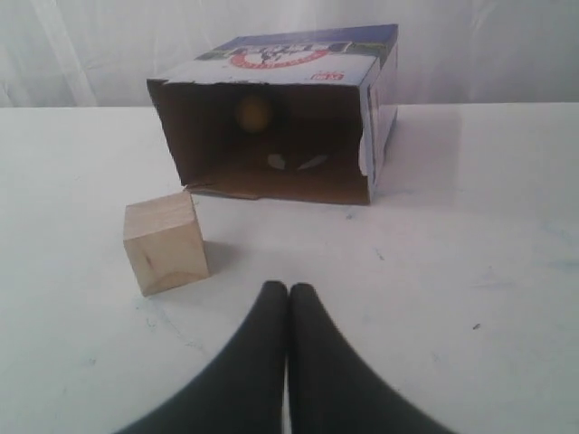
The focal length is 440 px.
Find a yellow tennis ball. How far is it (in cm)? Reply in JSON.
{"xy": [254, 112], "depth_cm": 63.7}
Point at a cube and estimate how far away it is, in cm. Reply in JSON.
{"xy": [165, 240], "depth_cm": 38.1}
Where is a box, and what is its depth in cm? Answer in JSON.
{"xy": [289, 63], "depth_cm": 48.9}
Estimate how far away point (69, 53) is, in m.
0.97
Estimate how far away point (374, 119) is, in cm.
47.8
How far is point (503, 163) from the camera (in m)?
0.51
